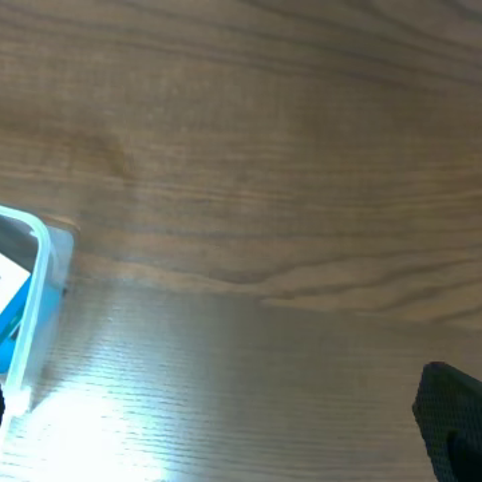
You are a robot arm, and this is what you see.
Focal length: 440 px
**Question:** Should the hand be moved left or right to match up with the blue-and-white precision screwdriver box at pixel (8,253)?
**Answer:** left

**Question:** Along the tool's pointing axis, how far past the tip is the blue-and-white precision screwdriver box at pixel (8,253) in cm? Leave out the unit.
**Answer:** 24.8

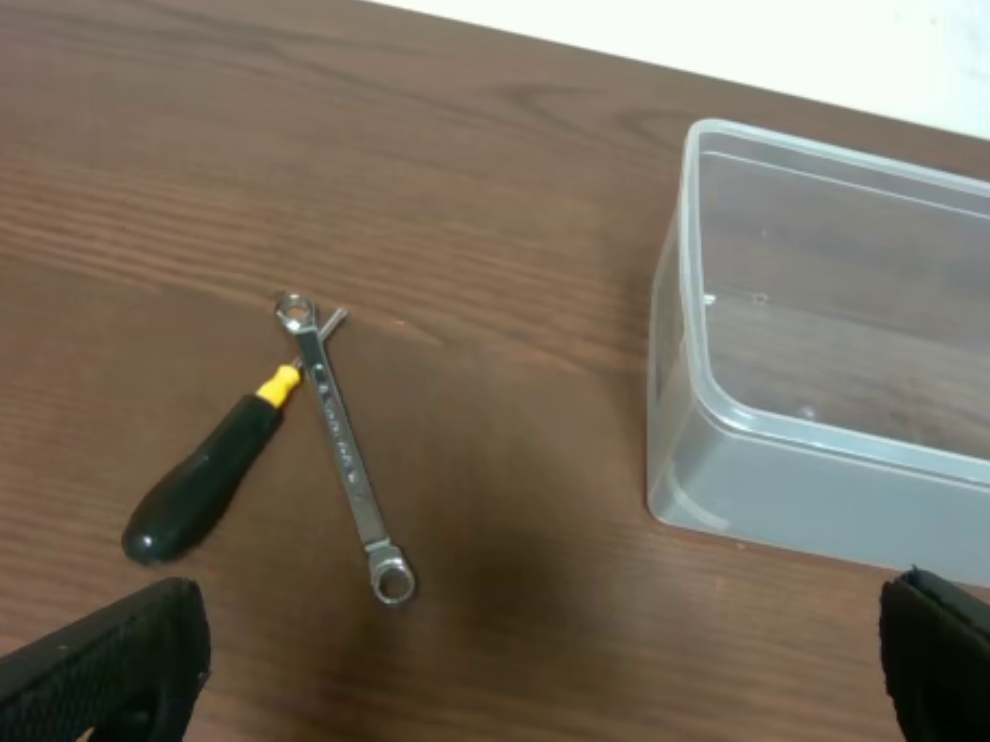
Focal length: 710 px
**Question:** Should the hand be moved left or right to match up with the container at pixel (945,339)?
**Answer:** right

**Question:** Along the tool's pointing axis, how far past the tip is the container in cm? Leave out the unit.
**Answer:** 30.9

